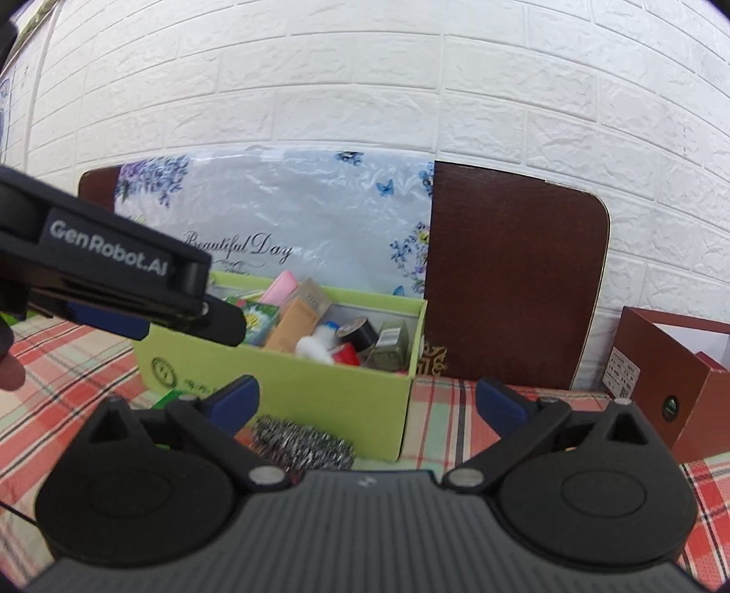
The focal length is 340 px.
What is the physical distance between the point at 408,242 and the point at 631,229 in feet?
0.94

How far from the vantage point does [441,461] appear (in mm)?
255

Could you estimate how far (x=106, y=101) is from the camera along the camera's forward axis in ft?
1.33

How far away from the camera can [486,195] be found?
0.33m

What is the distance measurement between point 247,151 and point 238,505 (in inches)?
16.14

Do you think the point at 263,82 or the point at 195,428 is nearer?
the point at 195,428

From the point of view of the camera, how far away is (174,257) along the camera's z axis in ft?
0.26

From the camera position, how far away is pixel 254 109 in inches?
14.68

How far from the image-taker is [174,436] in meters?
0.07

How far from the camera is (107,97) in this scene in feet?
1.33

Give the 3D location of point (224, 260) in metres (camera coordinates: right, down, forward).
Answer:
(-0.184, -0.047, 0.412)

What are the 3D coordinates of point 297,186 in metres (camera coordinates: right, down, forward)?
(-0.079, -0.125, 0.366)

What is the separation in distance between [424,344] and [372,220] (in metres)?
0.15

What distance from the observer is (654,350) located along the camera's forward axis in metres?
0.26

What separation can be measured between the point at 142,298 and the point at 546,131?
1.327 ft

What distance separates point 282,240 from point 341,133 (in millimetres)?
143

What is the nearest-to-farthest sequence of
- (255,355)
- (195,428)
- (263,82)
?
1. (195,428)
2. (255,355)
3. (263,82)

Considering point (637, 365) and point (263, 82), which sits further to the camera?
point (263, 82)

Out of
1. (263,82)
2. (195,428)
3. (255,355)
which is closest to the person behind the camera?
(195,428)

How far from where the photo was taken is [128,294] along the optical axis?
7.0cm

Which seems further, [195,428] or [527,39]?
[527,39]

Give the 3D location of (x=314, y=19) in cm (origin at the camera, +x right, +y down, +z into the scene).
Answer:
(-6.7, -35.5, 32.2)

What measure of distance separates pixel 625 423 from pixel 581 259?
0.32 meters
